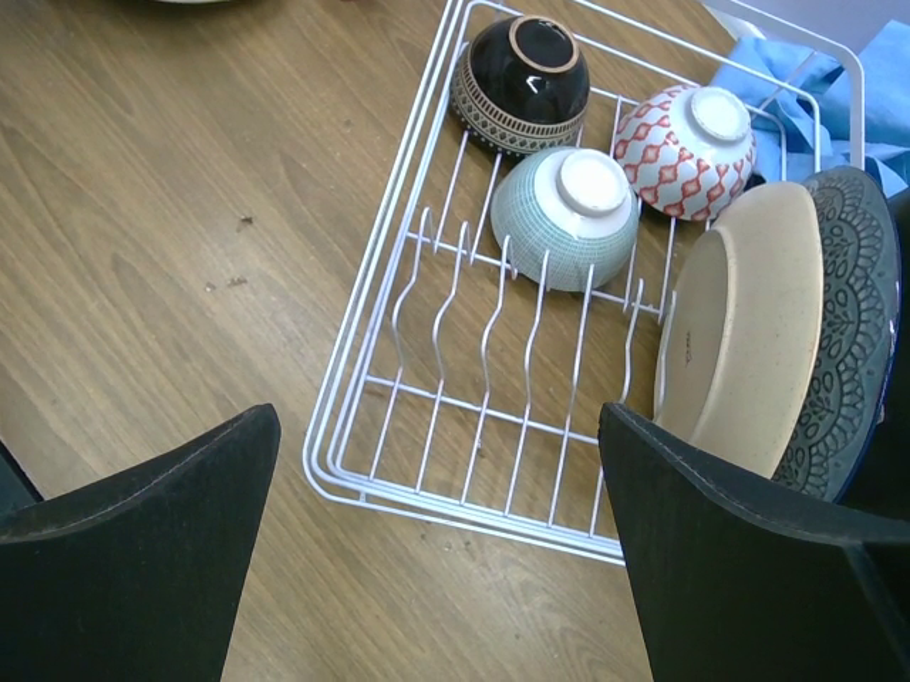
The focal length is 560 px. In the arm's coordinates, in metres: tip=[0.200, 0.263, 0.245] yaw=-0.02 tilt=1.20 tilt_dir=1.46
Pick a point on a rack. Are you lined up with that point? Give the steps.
Rack: pixel (450, 419)
Spot straight below the gripper: (371, 484)
Gap right in the image ≈ 0.052 m
Gap up in the image ≈ 0.044 m
Image right, in the arm's axes = (cos(yaw), sin(yaw)) = (cos(-0.02), sin(-0.02)) = (1.000, -0.020)
Image up, in the arm's axes = (-sin(yaw), cos(yaw)) = (0.020, 1.000)
Move = gap right × image right + gap up × image up = 0.052 × (1.000, -0.020) + 0.044 × (0.020, 1.000) = (0.053, 0.043) m
Target = tip + move = (0.200, 0.263) + (0.053, 0.043) = (0.253, 0.306) m
Length of the move = √(0.053² + 0.043²) = 0.068 m
Lined up (within 0.02 m)? 0.068 ≥ 0.02, so no
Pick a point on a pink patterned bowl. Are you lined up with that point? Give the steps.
Pink patterned bowl: pixel (684, 149)
Spot straight below the gripper: (371, 484)
Gap right in the image ≈ 0.215 m
Gap up in the image ≈ 0.237 m
Image right, in the arm's axes = (cos(yaw), sin(yaw)) = (cos(-0.02), sin(-0.02)) = (1.000, -0.020)
Image up, in the arm's axes = (-sin(yaw), cos(yaw)) = (0.020, 1.000)
Move = gap right × image right + gap up × image up = 0.215 × (1.000, -0.020) + 0.237 × (0.020, 1.000) = (0.220, 0.233) m
Target = tip + move = (0.200, 0.263) + (0.220, 0.233) = (0.420, 0.496) m
Length of the move = √(0.220² + 0.233²) = 0.320 m
Lined up (within 0.02 m)? 0.320 ≥ 0.02, so no
